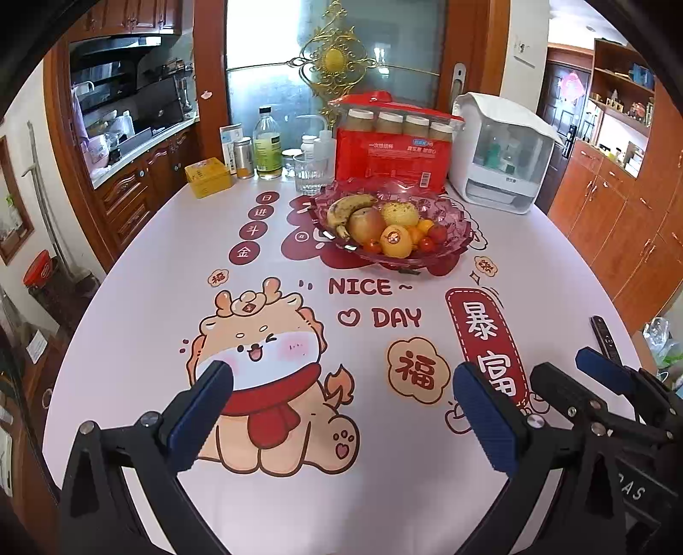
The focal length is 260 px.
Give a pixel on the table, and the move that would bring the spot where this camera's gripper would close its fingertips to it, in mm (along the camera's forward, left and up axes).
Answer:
(141, 299), offset (217, 331, 18)

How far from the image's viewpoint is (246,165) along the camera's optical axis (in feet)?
2.068

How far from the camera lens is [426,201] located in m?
0.487

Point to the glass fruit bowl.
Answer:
(452, 213)

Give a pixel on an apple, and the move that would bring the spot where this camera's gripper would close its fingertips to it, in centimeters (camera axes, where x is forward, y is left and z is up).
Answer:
(366, 222), offset (27.9, -4.4, 14.1)

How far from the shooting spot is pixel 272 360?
0.300 metres

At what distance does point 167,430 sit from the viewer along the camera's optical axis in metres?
0.061

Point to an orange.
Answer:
(395, 240)

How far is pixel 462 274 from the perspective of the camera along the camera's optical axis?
0.421 meters

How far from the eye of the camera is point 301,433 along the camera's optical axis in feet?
0.794

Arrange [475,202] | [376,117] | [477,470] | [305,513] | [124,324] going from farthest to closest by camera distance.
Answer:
1. [475,202]
2. [376,117]
3. [124,324]
4. [477,470]
5. [305,513]

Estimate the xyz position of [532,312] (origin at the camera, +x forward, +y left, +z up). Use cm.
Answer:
(36.6, -33.4, -4.1)

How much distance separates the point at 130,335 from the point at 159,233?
27.5 centimetres

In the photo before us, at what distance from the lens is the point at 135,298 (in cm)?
34.8

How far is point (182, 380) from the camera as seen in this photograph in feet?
0.878

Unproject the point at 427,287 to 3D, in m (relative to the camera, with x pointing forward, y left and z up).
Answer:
(0.394, -0.136, 0.003)

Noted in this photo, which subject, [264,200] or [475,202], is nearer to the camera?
[264,200]

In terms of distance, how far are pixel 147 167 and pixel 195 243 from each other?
4.451ft

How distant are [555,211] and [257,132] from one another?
2.364 meters

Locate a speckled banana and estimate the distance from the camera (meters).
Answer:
[348,207], 0.431 meters

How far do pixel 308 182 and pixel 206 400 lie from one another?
57.3cm

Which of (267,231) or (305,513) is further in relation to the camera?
(267,231)
